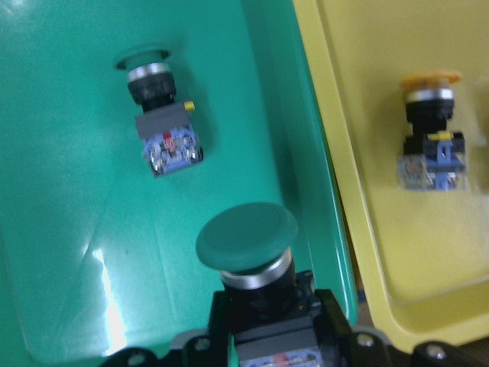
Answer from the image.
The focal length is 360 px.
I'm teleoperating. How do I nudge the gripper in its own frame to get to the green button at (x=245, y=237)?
0.012 m to the left, 0.039 m up, 0.019 m back
